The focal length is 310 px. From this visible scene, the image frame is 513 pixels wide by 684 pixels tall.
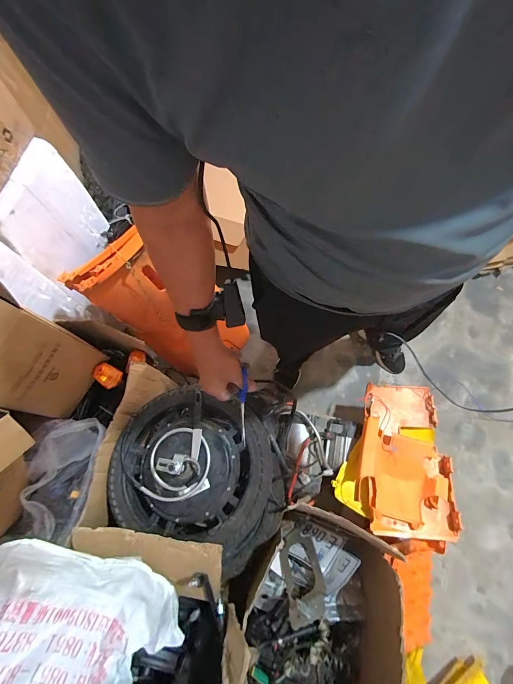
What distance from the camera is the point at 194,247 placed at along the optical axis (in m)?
0.396

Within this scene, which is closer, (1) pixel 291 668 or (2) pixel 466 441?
(1) pixel 291 668

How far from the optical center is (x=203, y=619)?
27.09 inches

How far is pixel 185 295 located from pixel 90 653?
0.516 meters

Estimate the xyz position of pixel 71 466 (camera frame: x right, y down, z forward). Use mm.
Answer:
(-425, 288, 727)

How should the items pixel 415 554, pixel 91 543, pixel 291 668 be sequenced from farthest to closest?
pixel 415 554 > pixel 291 668 > pixel 91 543

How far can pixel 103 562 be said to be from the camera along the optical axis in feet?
1.907

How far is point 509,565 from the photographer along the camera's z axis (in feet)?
3.366

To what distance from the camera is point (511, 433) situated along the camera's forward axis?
3.754 ft

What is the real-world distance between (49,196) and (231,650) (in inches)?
42.16

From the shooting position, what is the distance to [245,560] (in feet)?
2.469

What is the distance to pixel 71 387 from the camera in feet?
2.487

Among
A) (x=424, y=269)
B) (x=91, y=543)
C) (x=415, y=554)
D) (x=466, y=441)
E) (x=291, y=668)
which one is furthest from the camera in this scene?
(x=466, y=441)

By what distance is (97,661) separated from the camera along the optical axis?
1.419 ft

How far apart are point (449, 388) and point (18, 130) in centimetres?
154.2

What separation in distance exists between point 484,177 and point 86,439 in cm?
84.8

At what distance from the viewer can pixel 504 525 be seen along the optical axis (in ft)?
3.534

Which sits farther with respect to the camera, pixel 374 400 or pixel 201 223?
pixel 374 400

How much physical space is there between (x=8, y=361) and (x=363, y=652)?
106.1 cm

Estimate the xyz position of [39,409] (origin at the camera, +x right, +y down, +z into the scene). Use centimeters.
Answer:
(-47.5, 14.9, 69.7)

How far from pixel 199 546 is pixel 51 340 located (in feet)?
1.722

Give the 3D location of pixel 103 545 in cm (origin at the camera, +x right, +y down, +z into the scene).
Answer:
(-31.2, 41.8, 64.2)

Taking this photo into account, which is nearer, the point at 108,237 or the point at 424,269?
the point at 424,269
